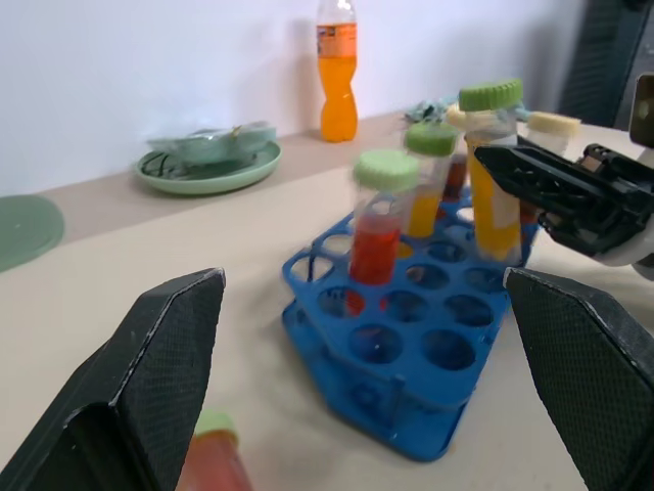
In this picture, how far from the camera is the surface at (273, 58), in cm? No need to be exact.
The camera is 63 cm from the surface at (273, 58).
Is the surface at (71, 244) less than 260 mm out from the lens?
no
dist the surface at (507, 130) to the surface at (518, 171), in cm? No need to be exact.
That's roughly 2 cm.
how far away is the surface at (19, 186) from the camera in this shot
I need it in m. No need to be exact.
The camera is 0.49 m from the surface at (19, 186).
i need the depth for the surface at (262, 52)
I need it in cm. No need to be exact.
The surface at (262, 52) sits about 62 cm away.
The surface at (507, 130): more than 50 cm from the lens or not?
no
